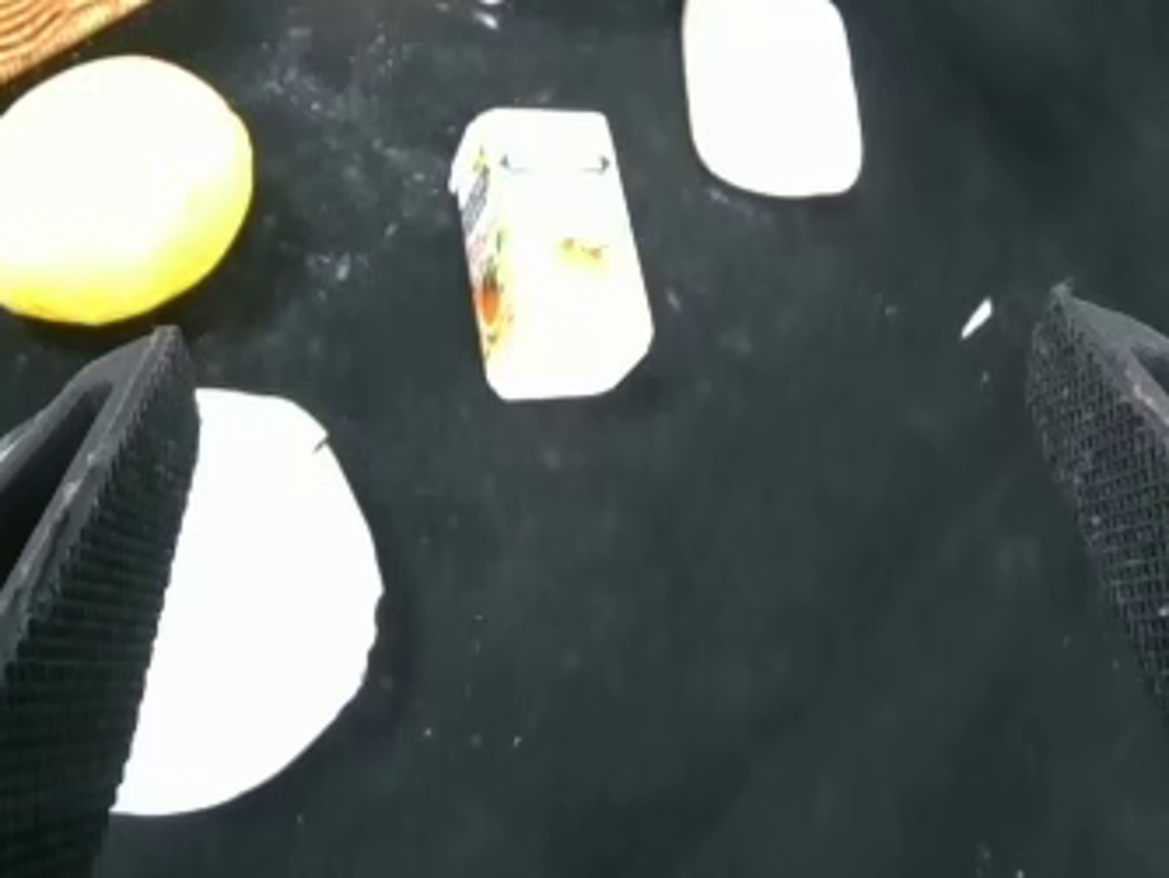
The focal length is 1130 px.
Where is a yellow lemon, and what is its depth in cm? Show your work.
Position in the image: (110, 180)
Opposite edges: (49, 79), (160, 301)
Size in the image = sqrt((160 - 49)**2 + (301 - 79)**2) = 248 px
True size ~ 6.3 cm
Depth = focal length * true size / size in the image = 1130 * 6.3 / 248 = 28.7 cm
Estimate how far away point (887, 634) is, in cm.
35.4
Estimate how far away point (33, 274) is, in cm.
28.5
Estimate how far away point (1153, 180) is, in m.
0.471
